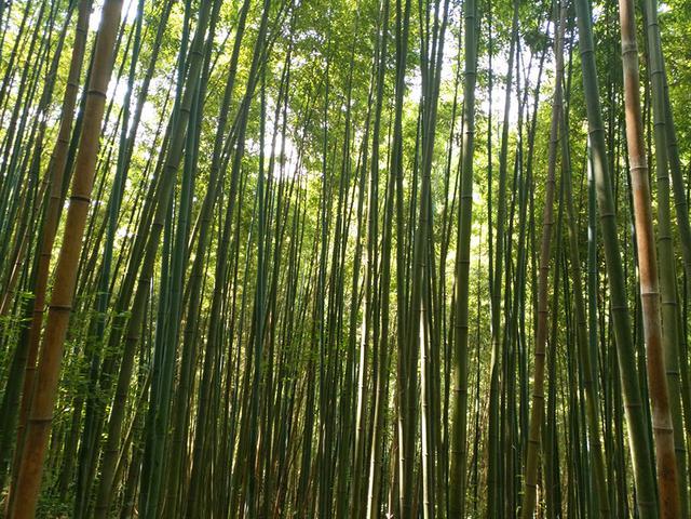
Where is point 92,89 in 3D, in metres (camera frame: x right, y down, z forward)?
(-0.45, -0.31, 1.08)

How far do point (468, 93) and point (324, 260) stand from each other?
2.80 m

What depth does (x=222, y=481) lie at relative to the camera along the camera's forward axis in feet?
13.2

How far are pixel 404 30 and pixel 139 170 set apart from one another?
476 centimetres

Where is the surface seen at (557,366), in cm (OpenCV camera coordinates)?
(247, 124, 697)

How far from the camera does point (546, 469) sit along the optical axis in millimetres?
3354

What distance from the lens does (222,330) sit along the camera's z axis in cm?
446

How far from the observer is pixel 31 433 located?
102 cm

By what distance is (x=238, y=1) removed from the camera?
4.29 metres

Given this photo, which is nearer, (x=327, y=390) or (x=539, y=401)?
(x=539, y=401)

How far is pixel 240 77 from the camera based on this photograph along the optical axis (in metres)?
5.12

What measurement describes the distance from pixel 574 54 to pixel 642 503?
12.2ft

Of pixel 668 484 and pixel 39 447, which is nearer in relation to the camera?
pixel 39 447

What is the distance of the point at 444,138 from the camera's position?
701cm

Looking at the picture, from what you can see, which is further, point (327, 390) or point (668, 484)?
point (327, 390)

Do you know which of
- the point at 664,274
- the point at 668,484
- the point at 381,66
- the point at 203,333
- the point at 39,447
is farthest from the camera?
the point at 203,333

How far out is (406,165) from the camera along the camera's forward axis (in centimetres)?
674

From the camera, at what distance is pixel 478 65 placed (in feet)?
15.2

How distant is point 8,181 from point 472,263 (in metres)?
6.87

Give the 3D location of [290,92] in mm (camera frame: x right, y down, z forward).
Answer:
(-488, -1494, 5363)

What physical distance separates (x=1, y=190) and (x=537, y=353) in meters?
2.95

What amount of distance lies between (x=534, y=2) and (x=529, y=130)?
1.13m

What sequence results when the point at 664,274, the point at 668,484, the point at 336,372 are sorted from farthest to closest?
1. the point at 336,372
2. the point at 664,274
3. the point at 668,484
